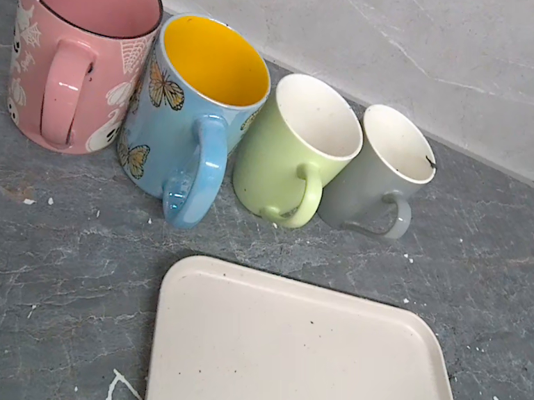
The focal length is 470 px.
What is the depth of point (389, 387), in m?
0.394
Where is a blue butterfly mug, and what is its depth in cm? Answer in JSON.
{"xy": [211, 110], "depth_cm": 30.0}
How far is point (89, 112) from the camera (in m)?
0.324
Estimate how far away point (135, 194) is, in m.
0.375
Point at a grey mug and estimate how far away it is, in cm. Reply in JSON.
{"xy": [391, 168], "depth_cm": 38.4}
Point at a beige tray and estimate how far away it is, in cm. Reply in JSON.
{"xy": [298, 379], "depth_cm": 35.5}
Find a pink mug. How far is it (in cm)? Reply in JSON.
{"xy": [90, 3], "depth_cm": 33.8}
